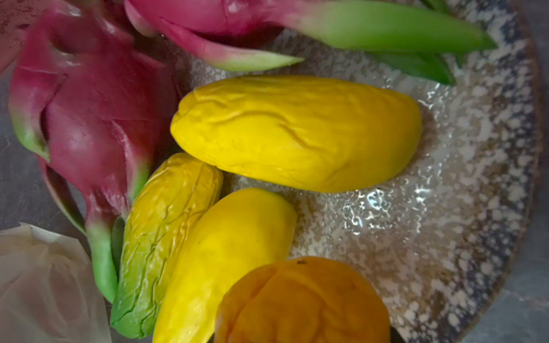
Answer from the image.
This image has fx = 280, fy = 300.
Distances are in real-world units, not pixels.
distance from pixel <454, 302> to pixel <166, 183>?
15.5cm
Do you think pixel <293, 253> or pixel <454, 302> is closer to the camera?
pixel <454, 302>
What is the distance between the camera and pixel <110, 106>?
16.2cm
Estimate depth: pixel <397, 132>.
10.7cm
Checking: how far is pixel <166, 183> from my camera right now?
16.8cm
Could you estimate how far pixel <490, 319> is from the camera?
11.5cm
